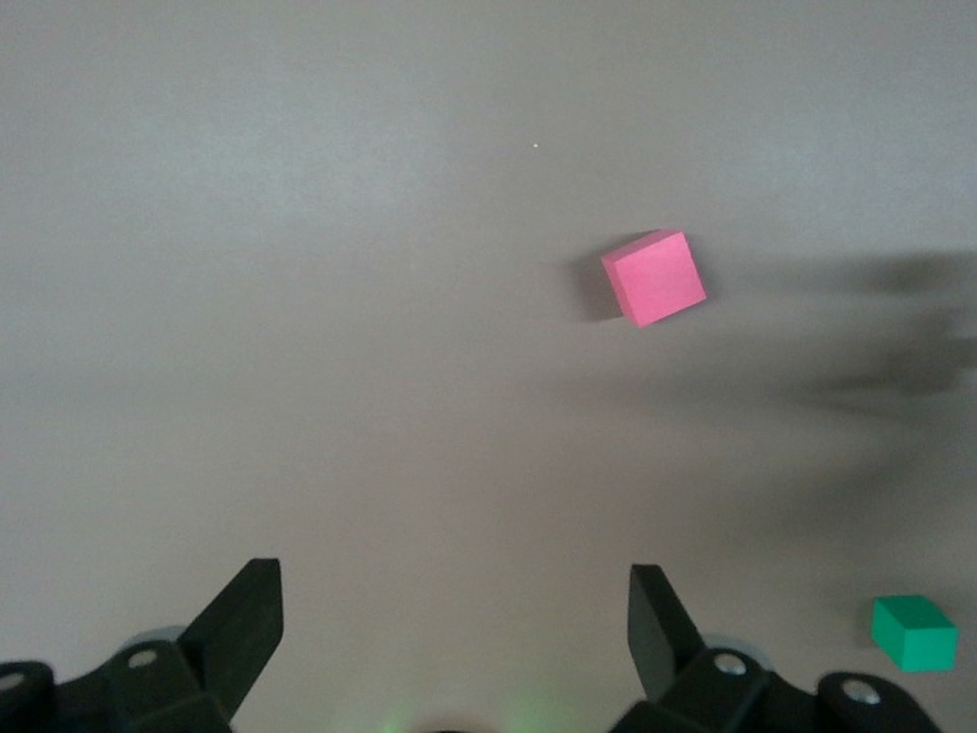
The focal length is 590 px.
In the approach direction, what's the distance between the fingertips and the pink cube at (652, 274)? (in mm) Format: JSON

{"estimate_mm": 324}

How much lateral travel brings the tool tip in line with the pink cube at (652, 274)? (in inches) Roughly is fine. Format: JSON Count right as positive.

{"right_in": 5}

